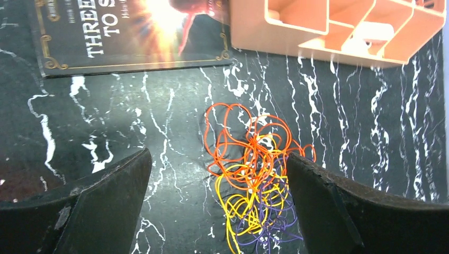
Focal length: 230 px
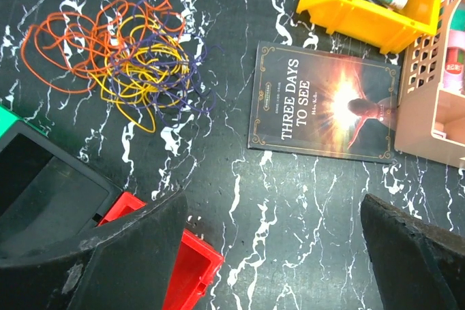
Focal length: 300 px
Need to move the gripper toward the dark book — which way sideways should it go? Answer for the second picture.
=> right
